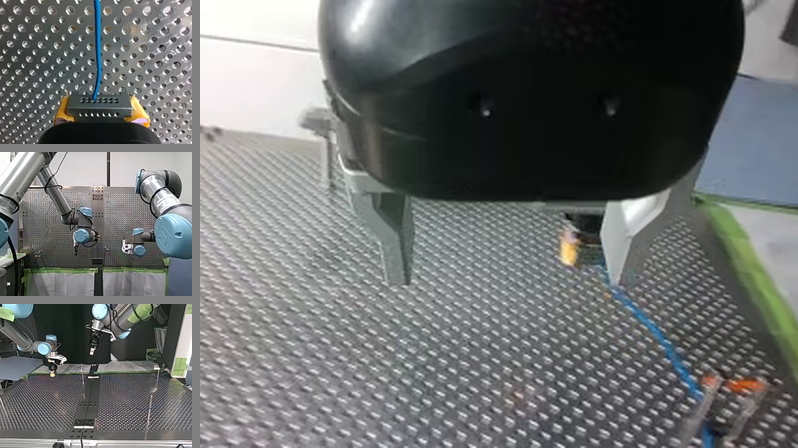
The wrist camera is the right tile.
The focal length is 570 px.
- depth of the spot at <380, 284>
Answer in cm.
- 60.7 cm
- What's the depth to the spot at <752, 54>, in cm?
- 151.4 cm
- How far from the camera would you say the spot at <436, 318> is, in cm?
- 57.3 cm
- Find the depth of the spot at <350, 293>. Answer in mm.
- 586 mm
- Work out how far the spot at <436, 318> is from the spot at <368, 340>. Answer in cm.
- 7.5 cm
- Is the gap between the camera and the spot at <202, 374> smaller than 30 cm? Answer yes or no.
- no
